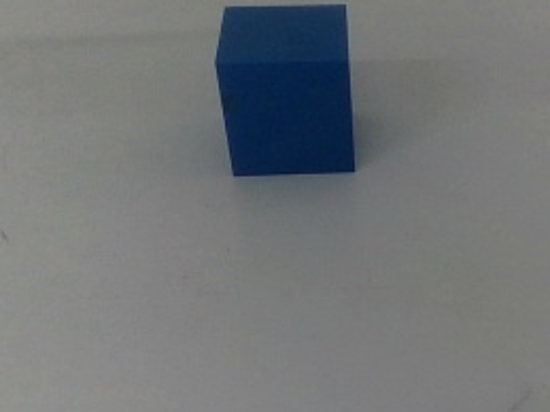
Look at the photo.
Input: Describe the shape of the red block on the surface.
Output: The block is actually blue, not red, and it is shaped roughly like a cube.
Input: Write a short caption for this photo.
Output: A single blue block sits on a plain, pale grey surface.
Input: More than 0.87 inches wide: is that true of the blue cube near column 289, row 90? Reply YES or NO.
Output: YES
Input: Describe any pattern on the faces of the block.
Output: The visible faces are plain, with no clear pattern printed on them.
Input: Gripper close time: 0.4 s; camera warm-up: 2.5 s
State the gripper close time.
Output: The gripper close time is 0.4 s.
